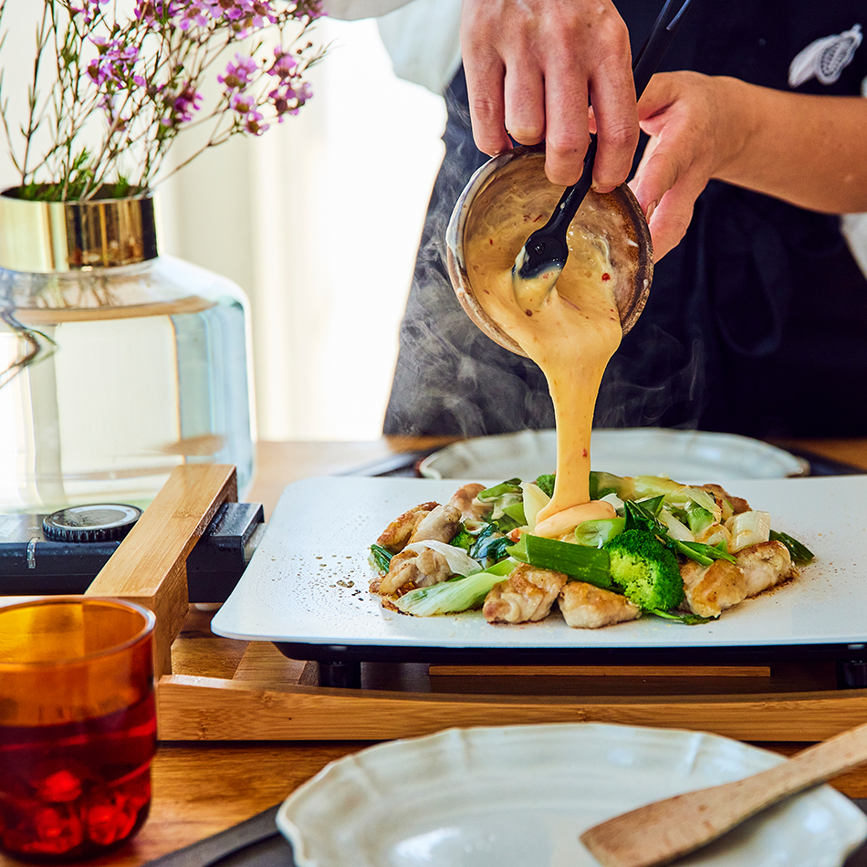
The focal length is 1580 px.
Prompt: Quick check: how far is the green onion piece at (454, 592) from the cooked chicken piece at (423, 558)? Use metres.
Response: Approximately 0.034 m

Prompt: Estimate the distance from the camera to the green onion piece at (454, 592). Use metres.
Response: Approximately 0.818 m

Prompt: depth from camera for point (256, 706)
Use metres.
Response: Approximately 0.756 m

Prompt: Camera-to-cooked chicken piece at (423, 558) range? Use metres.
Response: Approximately 0.844 m

